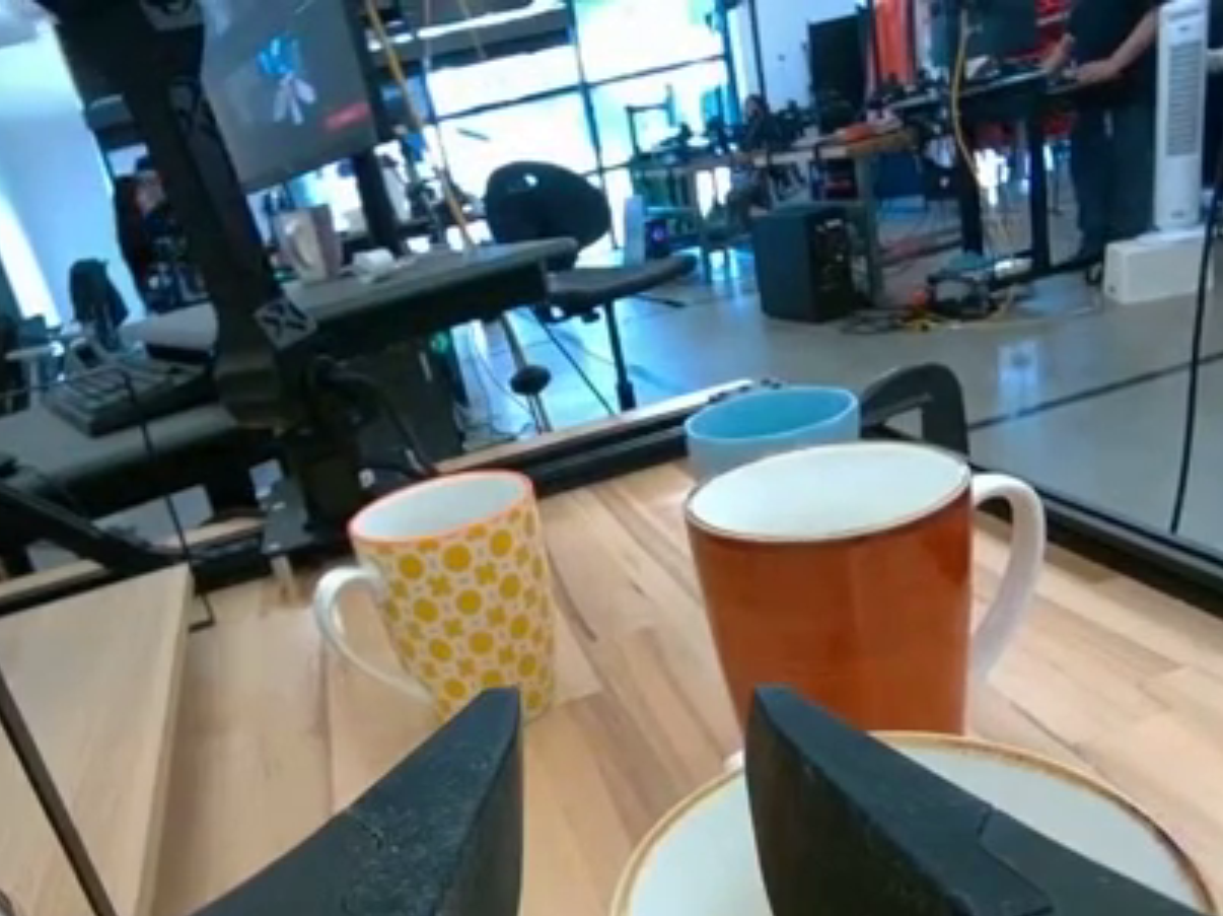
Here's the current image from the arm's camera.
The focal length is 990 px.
(1) A bar sliding in from the left side of the image would reach which one last, the yellow-patterned mug at (448,543) or the reddish-brown mug at (835,521)?
Solution: the reddish-brown mug
(2) If this photo were mirrored by mistake, on which side of the reddish-brown mug at (835,521) would the yellow-patterned mug at (448,543) appear, right or left?
Solution: right
